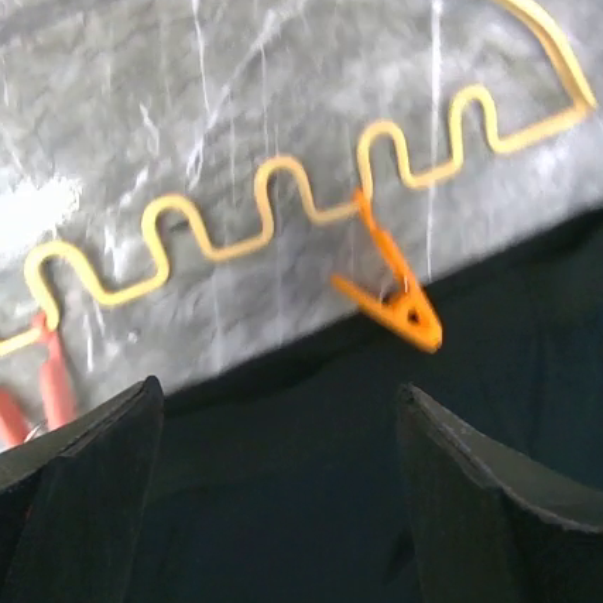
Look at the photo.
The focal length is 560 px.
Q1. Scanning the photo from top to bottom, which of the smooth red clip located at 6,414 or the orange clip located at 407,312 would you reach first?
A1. The orange clip

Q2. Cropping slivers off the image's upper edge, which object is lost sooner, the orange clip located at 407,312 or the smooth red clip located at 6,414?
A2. The orange clip

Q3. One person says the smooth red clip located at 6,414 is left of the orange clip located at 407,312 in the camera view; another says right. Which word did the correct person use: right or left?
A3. Left

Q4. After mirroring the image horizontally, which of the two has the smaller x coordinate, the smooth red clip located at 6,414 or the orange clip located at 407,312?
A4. The orange clip

